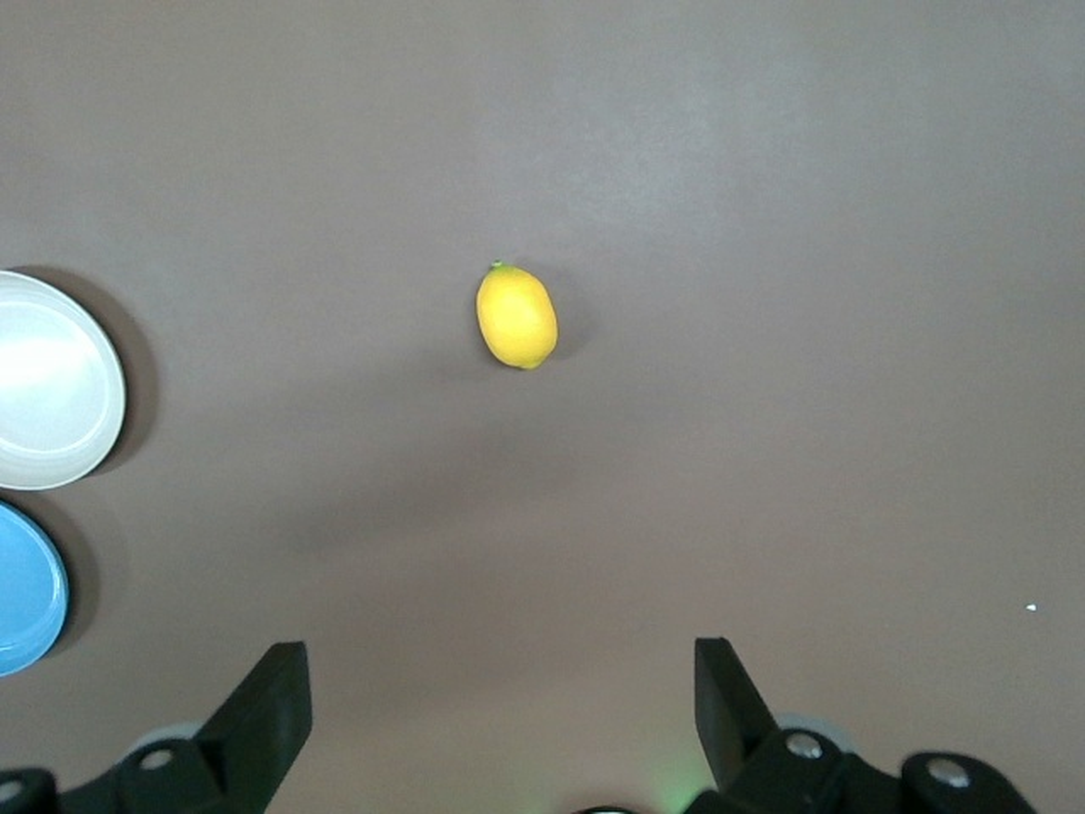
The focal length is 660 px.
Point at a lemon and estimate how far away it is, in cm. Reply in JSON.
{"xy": [517, 321], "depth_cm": 52.4}
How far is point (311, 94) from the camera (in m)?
0.539
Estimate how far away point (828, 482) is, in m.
0.606
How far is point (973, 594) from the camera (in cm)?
62.8
